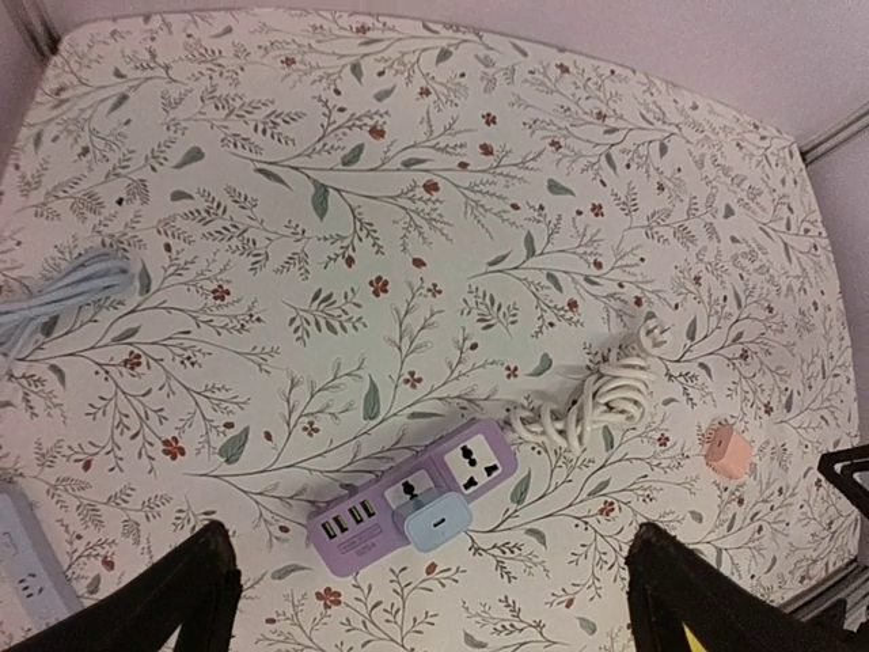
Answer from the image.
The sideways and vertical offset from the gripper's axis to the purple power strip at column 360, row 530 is 0.049 m to the left and 0.169 m down.
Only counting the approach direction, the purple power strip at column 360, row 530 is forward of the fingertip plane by 0.144 m.
